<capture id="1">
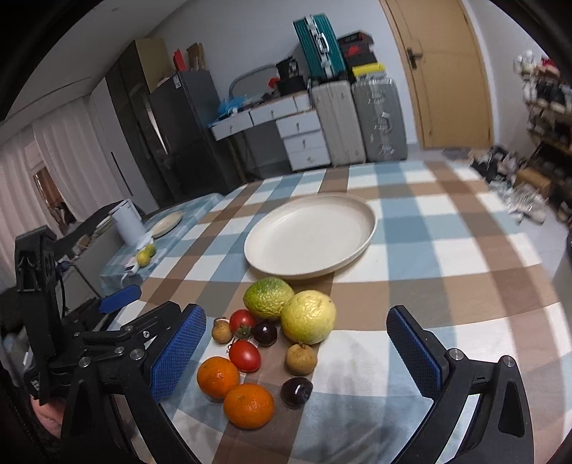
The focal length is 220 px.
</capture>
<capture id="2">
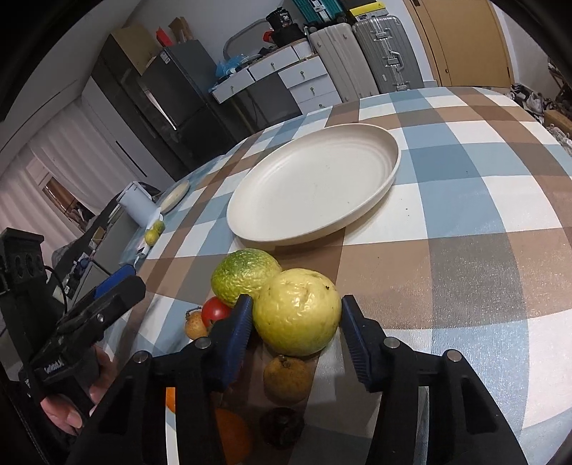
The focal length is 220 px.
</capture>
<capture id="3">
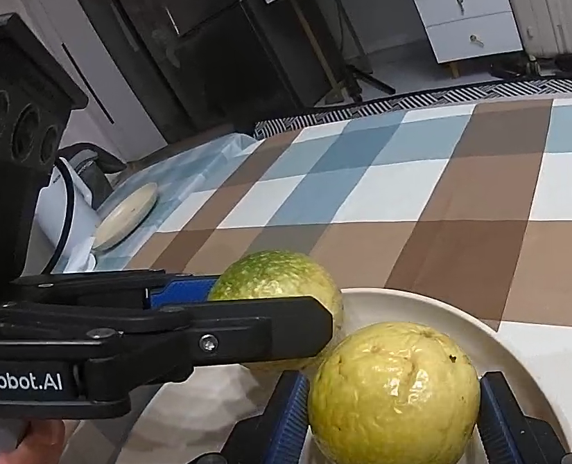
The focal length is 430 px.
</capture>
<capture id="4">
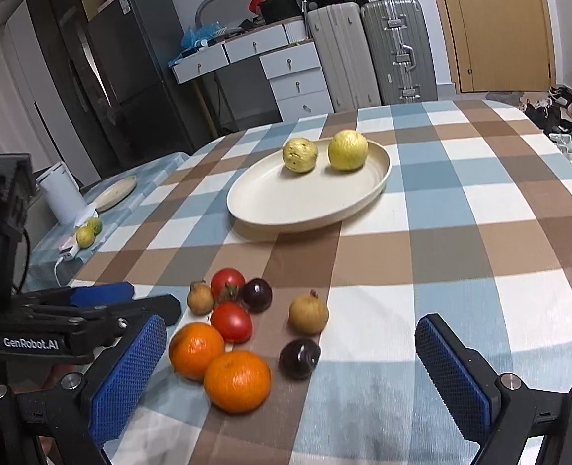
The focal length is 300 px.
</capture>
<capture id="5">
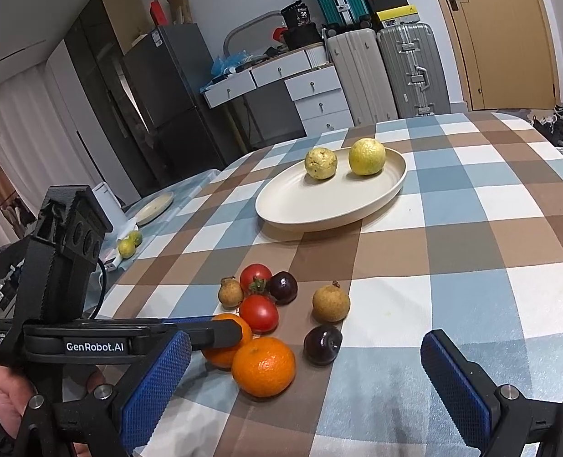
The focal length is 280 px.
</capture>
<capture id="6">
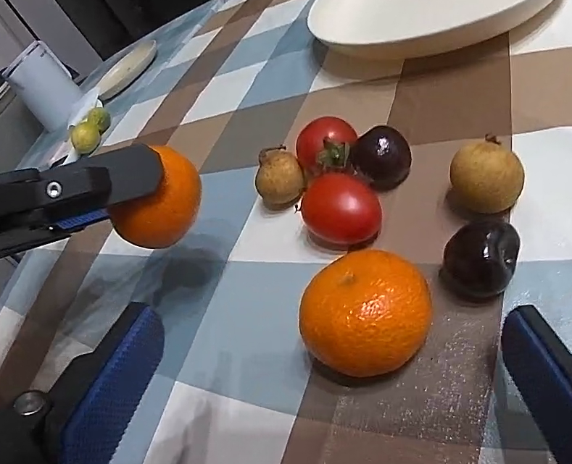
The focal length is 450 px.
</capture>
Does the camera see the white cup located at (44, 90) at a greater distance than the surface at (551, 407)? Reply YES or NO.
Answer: YES
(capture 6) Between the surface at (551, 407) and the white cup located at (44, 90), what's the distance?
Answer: 1.211 m
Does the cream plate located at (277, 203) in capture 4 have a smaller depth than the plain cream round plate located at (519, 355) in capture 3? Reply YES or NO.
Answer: NO
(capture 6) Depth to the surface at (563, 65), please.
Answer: 0.176 m
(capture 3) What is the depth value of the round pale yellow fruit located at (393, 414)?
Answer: 0.091 m
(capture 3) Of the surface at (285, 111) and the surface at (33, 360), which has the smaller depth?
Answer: The surface at (33, 360)
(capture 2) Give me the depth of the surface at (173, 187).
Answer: 1.119 m
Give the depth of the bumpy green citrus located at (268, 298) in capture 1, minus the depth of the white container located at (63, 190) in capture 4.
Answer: -0.716 m
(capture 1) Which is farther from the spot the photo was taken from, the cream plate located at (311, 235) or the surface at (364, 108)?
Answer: The surface at (364, 108)
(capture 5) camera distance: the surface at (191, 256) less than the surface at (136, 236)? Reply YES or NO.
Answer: YES
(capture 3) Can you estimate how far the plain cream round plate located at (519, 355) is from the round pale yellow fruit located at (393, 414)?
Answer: 0.052 m
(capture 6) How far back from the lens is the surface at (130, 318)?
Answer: 0.109 m
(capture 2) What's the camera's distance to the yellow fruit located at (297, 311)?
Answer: 0.098 m
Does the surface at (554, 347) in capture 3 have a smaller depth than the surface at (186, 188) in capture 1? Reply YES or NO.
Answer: YES
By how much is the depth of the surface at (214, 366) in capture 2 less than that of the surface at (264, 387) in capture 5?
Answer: 0.083 m
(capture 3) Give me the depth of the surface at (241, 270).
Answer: 0.159 m
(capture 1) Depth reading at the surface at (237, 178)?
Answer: 2.220 m
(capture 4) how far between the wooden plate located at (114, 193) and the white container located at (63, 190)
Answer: 0.272 m
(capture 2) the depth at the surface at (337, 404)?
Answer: 0.098 m
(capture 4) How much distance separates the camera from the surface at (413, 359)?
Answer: 0.166 m
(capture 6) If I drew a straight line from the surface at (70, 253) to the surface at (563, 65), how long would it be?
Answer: 0.358 m
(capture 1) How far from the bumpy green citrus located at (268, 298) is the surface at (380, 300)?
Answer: 0.115 m
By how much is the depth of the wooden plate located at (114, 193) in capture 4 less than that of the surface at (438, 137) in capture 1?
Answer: 0.763 m
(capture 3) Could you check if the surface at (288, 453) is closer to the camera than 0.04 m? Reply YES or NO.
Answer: NO
